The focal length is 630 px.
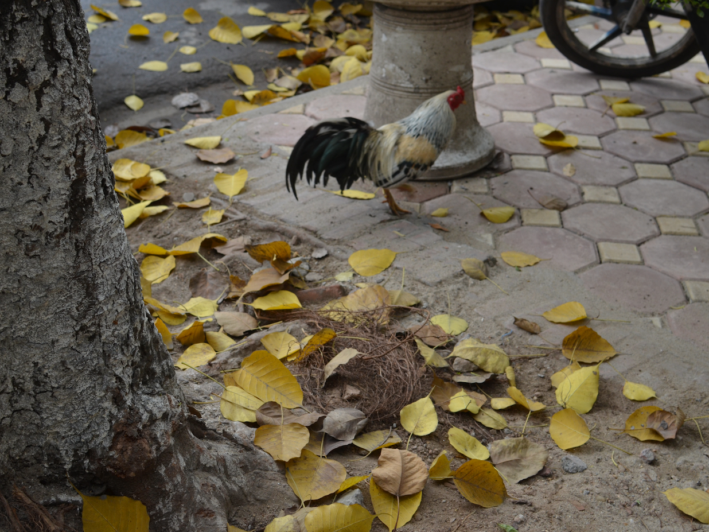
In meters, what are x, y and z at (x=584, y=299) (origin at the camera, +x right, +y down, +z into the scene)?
(0.82, 0.12, 2.26)

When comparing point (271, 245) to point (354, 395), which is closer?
point (354, 395)

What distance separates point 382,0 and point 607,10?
203 cm

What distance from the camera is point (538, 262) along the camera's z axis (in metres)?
2.46

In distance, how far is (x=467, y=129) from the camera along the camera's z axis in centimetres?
309

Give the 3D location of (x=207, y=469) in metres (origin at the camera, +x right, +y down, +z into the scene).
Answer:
(-0.29, 0.40, 1.25)

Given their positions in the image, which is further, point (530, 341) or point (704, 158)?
point (704, 158)

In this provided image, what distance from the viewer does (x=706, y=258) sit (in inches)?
99.4

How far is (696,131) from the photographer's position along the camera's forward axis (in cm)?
350

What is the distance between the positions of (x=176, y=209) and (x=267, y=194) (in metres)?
0.40

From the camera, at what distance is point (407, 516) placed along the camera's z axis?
4.34ft

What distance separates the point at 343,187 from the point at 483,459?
1.49m

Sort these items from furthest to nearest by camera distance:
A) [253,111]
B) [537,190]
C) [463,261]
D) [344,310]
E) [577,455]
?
1. [253,111]
2. [537,190]
3. [463,261]
4. [344,310]
5. [577,455]

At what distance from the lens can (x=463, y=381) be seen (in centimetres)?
181

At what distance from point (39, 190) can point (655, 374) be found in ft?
5.75

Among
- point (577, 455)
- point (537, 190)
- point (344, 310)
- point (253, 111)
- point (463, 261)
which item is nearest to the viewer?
point (577, 455)

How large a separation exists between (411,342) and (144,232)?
1295mm

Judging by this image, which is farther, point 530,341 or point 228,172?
point 228,172

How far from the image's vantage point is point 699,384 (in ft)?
6.15

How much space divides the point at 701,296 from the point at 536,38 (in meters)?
3.02

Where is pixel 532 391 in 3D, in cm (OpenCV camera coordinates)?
(52, 37, 185)

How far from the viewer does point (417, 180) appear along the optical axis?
3.07 m

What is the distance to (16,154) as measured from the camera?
2.84 feet
